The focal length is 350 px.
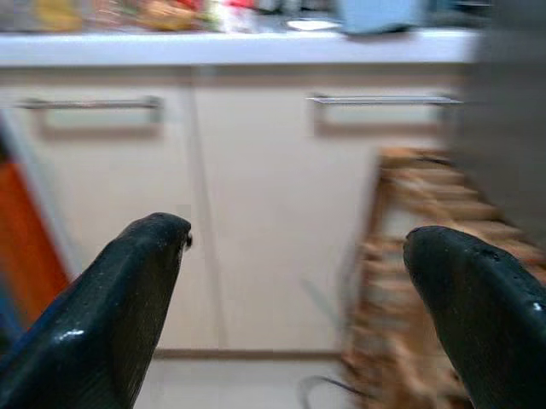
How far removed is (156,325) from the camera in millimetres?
85

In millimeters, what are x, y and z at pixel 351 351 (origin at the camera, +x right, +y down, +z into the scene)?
(188, 365, 836)

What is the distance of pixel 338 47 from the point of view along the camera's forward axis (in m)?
0.496

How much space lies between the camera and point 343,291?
75.7 centimetres

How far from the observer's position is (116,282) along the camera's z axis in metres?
0.064

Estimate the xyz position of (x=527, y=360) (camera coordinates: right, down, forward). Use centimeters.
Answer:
(4.4, 2.8, 6.0)

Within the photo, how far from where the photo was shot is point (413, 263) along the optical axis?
9.8 cm

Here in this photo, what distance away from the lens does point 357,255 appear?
0.700 metres

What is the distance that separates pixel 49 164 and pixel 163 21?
32.5 centimetres

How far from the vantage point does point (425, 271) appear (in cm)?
9.2

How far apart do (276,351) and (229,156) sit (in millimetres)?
537

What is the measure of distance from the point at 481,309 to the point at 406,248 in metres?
0.034

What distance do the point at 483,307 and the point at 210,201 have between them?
59.7 cm

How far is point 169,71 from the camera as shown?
53.3 cm

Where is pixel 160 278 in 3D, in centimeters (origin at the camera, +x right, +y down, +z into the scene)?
(-2.6, 1.8, 8.1)

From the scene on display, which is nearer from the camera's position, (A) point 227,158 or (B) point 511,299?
(B) point 511,299

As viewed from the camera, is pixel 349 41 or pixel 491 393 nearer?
pixel 491 393

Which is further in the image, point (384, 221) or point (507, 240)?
point (384, 221)

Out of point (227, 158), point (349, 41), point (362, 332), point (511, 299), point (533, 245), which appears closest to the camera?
point (511, 299)

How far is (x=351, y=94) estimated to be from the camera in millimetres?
533

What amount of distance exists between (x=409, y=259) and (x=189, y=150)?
53.8 cm

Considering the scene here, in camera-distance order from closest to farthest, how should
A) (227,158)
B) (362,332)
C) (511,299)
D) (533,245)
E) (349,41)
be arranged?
1. (511,299)
2. (533,245)
3. (349,41)
4. (227,158)
5. (362,332)

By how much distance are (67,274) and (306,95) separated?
608 mm
